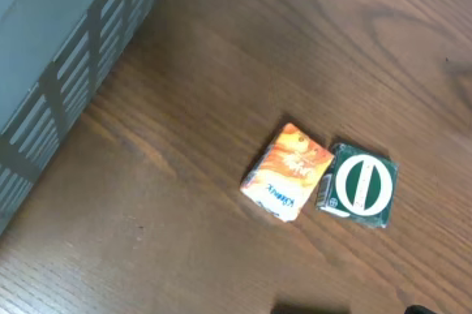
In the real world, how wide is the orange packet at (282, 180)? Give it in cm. Somewhere near 5 cm.
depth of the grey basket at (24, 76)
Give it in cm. Close to 18 cm.
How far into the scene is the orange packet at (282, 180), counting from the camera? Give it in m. I'd estimate 0.37 m.
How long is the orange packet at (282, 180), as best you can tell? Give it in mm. About 75 mm.
